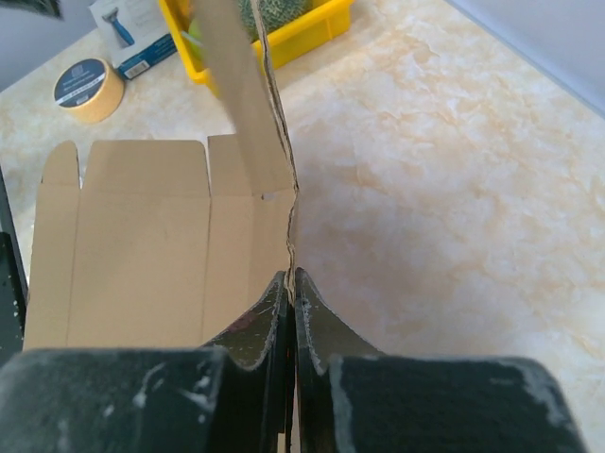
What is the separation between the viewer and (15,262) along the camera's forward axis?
20.66 inches

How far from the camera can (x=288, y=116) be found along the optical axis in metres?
0.500

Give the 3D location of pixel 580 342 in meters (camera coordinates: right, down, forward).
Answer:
(0.253, 0.102, 0.332)

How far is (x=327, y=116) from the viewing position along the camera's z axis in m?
0.485

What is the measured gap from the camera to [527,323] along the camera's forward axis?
1.141 ft

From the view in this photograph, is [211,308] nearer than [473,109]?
Yes

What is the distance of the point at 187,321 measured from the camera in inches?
15.82

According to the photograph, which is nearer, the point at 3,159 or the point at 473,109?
the point at 473,109

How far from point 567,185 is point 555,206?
0.091ft

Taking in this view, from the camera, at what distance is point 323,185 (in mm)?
451

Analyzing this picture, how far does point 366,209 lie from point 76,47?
62.9 centimetres

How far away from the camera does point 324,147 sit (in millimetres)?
470

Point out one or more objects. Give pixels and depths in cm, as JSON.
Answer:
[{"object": "blue-white packet", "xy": [133, 32], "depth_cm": 59.2}, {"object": "tape roll", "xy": [88, 90], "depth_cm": 56.2}]

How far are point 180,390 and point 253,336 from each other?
0.179ft

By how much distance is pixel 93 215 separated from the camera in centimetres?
44.9

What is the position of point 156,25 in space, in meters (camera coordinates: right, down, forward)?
(-0.233, -0.325, 0.584)

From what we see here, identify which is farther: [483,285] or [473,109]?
[473,109]

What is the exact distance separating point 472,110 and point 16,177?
0.682m
